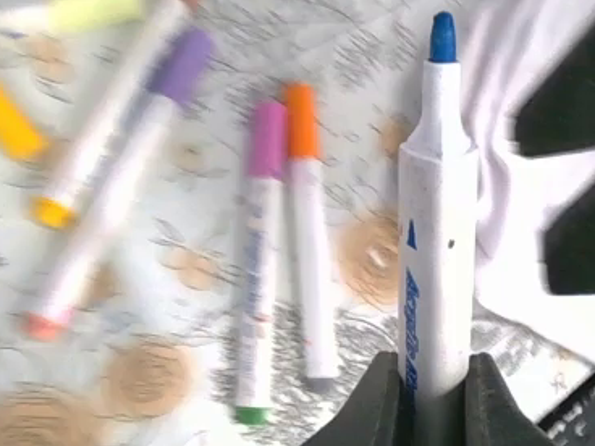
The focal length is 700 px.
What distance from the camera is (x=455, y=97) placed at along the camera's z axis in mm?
103

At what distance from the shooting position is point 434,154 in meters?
0.103

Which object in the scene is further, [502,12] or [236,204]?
[502,12]

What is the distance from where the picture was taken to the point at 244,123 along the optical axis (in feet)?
0.938

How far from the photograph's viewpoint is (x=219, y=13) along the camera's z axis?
0.948 ft

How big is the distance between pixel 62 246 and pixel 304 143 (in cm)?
9.5

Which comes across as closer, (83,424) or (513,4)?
(83,424)

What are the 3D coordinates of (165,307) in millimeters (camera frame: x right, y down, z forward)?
(-46, 31, 265)

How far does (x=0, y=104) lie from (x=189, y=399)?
116 mm

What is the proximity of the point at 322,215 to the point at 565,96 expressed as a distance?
0.460 ft

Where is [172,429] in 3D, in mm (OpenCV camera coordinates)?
(-44, 74, 259)

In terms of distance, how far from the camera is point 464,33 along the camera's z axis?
0.323 meters

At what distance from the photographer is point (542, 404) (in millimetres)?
320

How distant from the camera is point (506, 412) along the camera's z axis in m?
0.101

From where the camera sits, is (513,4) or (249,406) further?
(513,4)

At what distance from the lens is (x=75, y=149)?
25.5 centimetres

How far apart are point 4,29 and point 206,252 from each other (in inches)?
3.77

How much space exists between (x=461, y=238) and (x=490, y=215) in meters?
0.180

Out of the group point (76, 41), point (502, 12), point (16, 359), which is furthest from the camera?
point (502, 12)

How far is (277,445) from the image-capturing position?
27.2 cm

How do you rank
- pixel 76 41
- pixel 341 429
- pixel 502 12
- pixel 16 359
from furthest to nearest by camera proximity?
pixel 502 12 → pixel 76 41 → pixel 16 359 → pixel 341 429

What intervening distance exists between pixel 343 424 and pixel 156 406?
172 mm

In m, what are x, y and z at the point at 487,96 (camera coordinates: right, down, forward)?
(0.086, -0.057, 0.308)
